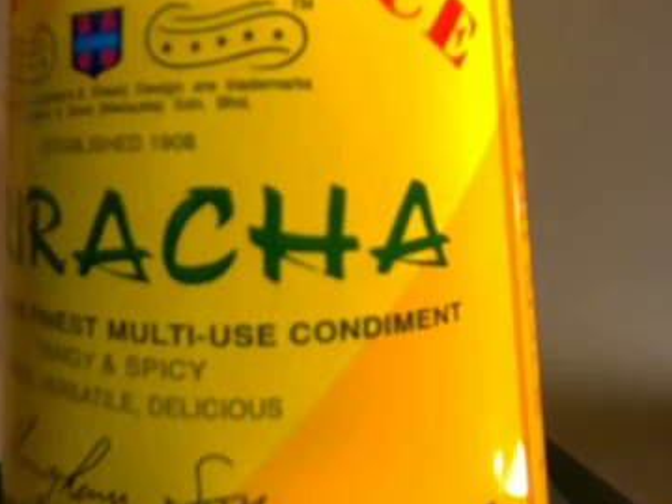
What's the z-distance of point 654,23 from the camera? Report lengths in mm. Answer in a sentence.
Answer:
In this image, the depth of point 654,23 is roughly 529 mm.
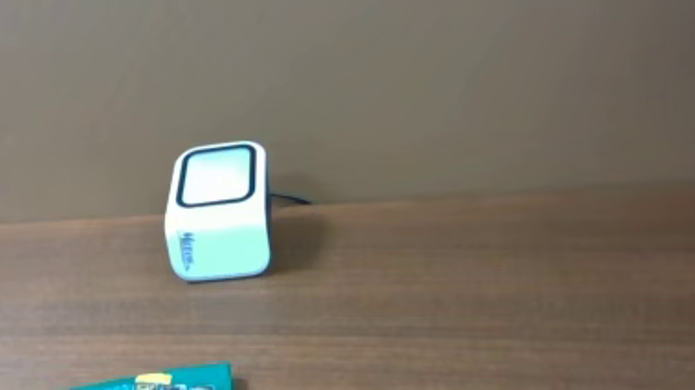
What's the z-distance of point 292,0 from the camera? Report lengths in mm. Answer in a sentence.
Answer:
In this image, the depth of point 292,0 is roughly 559 mm.
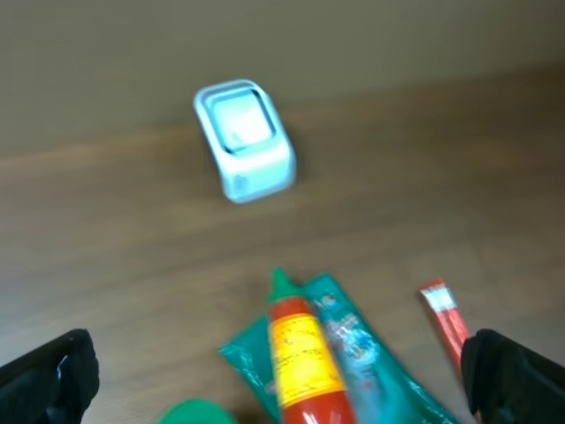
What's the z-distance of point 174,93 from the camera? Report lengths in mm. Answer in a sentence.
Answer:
In this image, the depth of point 174,93 is roughly 520 mm.
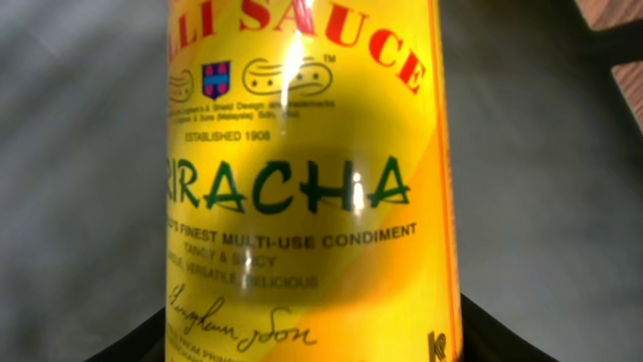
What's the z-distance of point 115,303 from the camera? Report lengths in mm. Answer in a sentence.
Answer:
In this image, the depth of point 115,303 is roughly 96 mm.
